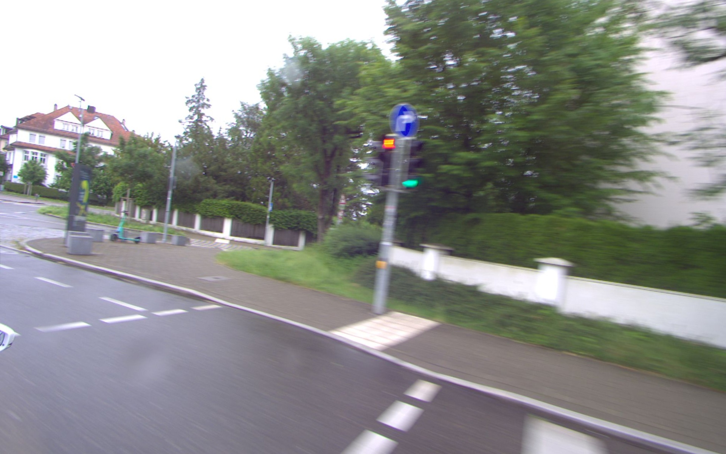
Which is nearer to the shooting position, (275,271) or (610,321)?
(610,321)

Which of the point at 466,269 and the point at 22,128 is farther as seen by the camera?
the point at 22,128

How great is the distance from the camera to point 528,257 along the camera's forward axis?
7.73 metres

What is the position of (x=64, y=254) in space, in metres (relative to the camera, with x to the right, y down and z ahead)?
(-7.69, 0.43, 9.54)

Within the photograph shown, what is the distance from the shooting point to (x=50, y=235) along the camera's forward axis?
14.8m

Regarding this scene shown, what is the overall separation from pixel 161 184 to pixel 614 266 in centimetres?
3052

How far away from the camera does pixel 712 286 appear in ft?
19.4

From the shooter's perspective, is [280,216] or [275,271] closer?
[275,271]

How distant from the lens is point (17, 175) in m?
64.6

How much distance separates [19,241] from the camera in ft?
37.6

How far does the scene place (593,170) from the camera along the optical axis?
27.3 ft

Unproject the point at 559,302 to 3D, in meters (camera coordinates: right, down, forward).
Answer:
(3.55, 1.16, 6.83)

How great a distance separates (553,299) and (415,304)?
2695 mm

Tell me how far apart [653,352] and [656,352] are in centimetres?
14

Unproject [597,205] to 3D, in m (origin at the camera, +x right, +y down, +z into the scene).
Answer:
(5.00, -0.66, 8.00)

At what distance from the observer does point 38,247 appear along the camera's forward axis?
33.6ft

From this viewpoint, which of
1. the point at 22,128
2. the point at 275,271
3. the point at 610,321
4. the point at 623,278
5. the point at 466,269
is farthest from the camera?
the point at 22,128

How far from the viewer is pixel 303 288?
8.59 metres

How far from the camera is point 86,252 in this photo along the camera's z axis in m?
9.72

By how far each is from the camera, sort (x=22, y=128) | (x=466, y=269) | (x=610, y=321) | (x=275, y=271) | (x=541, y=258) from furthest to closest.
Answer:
(x=22, y=128)
(x=275, y=271)
(x=466, y=269)
(x=541, y=258)
(x=610, y=321)

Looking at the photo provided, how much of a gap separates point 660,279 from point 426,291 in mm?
4164

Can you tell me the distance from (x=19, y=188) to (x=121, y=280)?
7498 centimetres

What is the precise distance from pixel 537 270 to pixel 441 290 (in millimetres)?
1990
